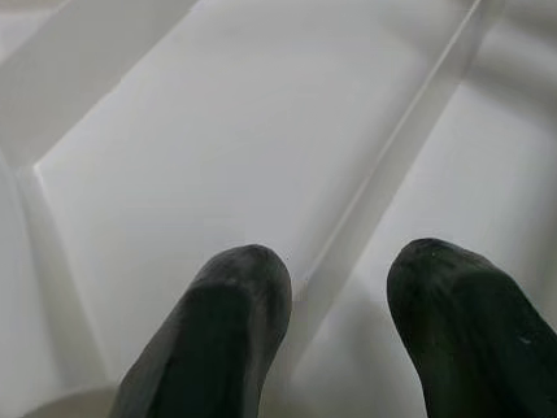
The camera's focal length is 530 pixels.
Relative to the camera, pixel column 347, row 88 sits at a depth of 18.5 centimeters.
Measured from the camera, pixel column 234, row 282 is 7.7 centimeters away.
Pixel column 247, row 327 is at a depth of 7.0 centimeters.
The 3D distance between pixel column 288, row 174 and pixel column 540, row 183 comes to 7.2 centimeters.
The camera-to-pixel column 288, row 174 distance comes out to 16.5 centimeters.
